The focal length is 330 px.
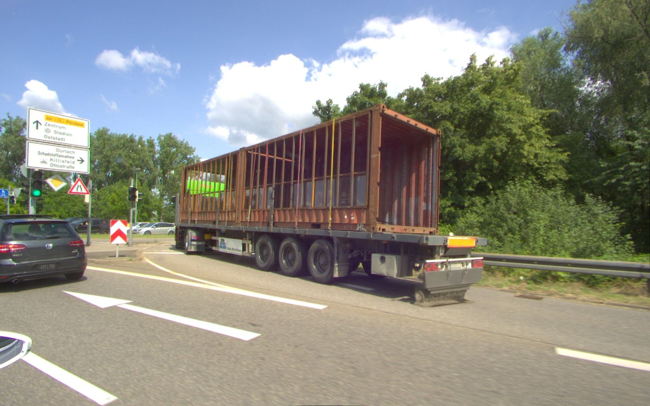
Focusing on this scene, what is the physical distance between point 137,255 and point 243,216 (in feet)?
13.4

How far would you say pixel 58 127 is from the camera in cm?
1475

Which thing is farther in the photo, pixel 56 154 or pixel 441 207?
pixel 56 154

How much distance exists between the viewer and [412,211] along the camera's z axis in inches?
354

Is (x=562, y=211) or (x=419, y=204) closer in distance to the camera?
(x=419, y=204)

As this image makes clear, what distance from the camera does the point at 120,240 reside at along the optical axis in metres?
11.1

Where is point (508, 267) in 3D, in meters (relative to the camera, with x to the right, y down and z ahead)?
(4.55, 1.40, 8.24)

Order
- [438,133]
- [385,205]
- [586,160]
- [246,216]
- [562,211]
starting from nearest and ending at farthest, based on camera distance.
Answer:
1. [385,205]
2. [438,133]
3. [246,216]
4. [562,211]
5. [586,160]

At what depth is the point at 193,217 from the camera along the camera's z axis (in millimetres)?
14406

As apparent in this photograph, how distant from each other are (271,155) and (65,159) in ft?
33.1

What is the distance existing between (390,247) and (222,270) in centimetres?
513

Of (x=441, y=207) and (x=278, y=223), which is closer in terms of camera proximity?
(x=441, y=207)

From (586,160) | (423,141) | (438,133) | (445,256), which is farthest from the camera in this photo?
(586,160)

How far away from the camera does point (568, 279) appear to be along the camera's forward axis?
827cm

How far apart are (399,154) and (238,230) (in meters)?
5.78

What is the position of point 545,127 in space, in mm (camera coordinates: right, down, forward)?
(14523, -5155, 21895)

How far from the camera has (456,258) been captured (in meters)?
7.29

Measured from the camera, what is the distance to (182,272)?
8.88 metres

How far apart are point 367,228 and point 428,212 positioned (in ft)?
7.88

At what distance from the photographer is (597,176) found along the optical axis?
2233 centimetres

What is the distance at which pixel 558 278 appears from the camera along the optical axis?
8316mm

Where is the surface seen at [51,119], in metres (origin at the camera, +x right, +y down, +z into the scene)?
(-11.98, -3.78, 14.57)

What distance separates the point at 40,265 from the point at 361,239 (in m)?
6.21
